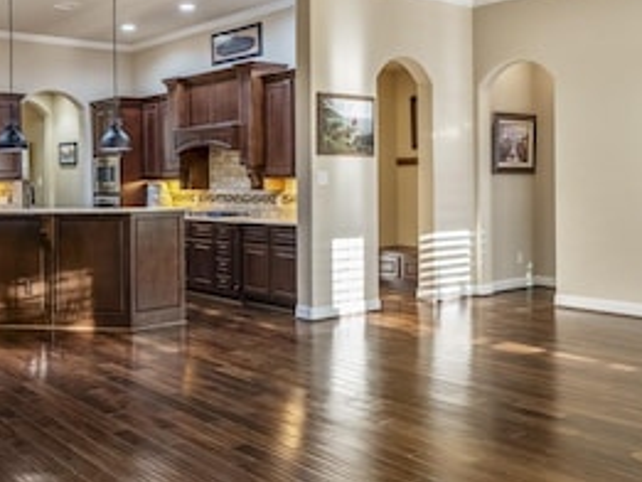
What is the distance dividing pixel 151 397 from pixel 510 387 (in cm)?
215

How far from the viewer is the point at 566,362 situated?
216 inches

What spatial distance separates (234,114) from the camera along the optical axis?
7.96m

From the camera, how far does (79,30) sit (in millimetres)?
9279

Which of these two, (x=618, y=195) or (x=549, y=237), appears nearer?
(x=618, y=195)

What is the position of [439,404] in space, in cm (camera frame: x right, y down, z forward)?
(63, 89, 442)

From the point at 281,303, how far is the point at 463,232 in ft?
7.22

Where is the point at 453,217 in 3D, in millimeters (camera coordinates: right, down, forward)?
(1350, -276, 8108)

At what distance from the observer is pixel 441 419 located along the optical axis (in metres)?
4.16

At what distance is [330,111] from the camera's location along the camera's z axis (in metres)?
6.78

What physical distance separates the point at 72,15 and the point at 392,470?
23.0ft

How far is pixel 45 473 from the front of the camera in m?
3.27

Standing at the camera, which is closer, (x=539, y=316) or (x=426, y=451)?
(x=426, y=451)

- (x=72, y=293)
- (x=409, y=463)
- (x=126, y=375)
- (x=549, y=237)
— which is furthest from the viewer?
(x=549, y=237)

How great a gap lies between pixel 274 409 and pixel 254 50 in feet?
16.5

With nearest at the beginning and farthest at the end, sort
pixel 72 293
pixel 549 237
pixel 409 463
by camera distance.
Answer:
1. pixel 409 463
2. pixel 72 293
3. pixel 549 237

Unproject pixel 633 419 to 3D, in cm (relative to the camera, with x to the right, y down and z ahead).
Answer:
(160, 90, 427)

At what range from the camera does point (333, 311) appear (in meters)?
6.96

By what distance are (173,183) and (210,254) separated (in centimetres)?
189

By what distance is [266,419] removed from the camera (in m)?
4.10

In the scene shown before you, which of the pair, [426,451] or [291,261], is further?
[291,261]

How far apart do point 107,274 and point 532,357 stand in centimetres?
339

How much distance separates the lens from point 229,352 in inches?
220
